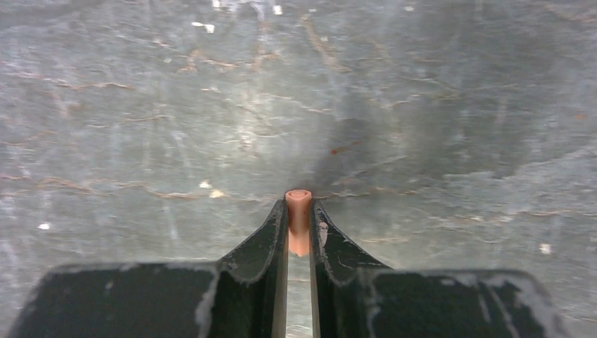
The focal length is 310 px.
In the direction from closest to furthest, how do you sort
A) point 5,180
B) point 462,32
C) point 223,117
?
1. point 462,32
2. point 223,117
3. point 5,180

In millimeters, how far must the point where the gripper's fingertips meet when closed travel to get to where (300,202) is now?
10

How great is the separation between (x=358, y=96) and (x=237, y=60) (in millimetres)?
57

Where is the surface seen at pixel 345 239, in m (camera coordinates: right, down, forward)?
(0.013, 0.022, 0.096)

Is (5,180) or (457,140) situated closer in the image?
(457,140)

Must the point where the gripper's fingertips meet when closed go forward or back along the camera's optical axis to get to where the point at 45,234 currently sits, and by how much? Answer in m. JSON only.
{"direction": "forward", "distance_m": 0.029}

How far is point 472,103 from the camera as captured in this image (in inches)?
5.10

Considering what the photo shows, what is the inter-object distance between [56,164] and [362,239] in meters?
0.169

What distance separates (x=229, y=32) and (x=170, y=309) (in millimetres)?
129

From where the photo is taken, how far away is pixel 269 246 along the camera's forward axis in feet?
0.292

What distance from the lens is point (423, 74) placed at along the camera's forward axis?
12.9cm

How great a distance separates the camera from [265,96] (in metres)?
0.140

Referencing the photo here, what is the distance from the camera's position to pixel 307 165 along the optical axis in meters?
0.146

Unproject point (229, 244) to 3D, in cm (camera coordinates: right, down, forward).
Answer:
(-4.0, 4.0, 16.4)

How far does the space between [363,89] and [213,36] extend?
0.071 metres

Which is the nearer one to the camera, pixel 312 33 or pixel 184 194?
pixel 312 33

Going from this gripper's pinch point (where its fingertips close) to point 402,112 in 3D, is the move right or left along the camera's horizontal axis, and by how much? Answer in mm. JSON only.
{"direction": "right", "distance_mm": 46}

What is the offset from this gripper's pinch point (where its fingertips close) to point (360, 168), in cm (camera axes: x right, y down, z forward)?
(2.9, -1.9, -0.6)

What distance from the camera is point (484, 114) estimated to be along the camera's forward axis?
0.130 meters

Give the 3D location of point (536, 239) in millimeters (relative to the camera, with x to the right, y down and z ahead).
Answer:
(110, 33, 142)

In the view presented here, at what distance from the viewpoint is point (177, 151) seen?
15.3 cm

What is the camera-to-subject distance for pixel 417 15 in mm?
123

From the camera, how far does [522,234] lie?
0.469ft

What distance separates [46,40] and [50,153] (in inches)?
2.26

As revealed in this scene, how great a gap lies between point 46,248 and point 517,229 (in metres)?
0.259

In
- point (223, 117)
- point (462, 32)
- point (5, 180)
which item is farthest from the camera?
point (5, 180)

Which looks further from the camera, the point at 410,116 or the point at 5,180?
the point at 5,180
